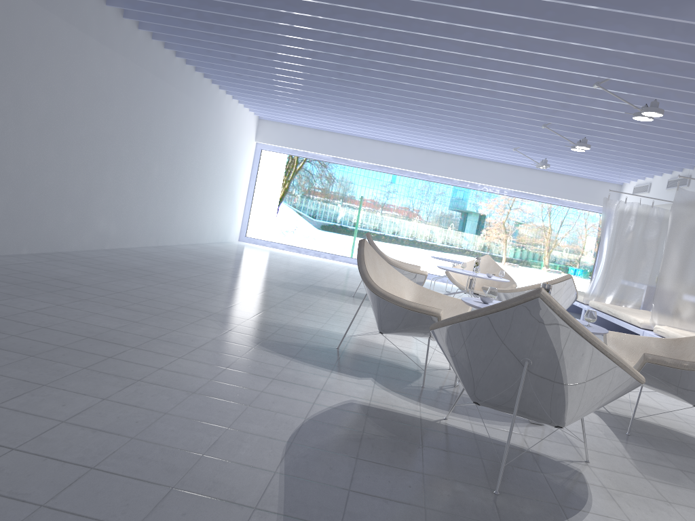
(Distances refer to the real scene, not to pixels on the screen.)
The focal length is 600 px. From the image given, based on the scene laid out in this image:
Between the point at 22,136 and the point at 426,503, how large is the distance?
4.67 meters

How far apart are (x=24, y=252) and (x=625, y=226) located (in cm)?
751

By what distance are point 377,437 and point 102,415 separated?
108 centimetres

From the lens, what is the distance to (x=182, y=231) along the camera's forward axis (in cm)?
902

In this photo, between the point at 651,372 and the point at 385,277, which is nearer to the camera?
the point at 651,372

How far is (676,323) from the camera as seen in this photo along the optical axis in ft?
20.9

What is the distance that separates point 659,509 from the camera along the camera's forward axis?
2.32m

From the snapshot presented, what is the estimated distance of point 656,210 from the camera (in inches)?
333

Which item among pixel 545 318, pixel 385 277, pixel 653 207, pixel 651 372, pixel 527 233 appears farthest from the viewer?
pixel 527 233

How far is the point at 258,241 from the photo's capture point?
39.6 ft

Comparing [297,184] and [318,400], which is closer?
[318,400]

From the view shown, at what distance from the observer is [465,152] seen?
1106cm

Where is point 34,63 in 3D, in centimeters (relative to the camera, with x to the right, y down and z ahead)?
(-261, -165, 503)

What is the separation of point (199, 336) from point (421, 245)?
1010cm

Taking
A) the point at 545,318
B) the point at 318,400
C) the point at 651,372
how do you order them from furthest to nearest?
the point at 651,372, the point at 318,400, the point at 545,318

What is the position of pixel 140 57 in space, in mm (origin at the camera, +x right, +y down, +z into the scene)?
(-2320, -2274, 6734)

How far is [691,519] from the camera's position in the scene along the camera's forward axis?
7.49 ft

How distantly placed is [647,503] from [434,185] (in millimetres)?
11249

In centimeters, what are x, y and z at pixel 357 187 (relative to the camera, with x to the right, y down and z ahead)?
(22, -163, 1345)

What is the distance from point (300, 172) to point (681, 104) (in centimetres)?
896

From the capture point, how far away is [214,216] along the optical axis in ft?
33.9

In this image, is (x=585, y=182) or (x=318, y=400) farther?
(x=585, y=182)

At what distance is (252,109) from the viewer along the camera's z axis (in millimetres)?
11078
